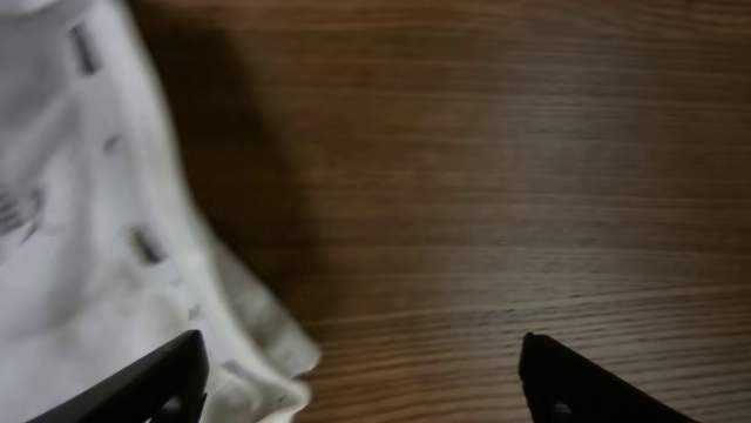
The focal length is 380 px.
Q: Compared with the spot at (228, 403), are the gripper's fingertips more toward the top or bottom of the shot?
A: top
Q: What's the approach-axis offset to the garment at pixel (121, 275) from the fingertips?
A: 5 centimetres
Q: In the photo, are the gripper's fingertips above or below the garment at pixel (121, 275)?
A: below
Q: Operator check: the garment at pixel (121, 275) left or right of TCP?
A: left
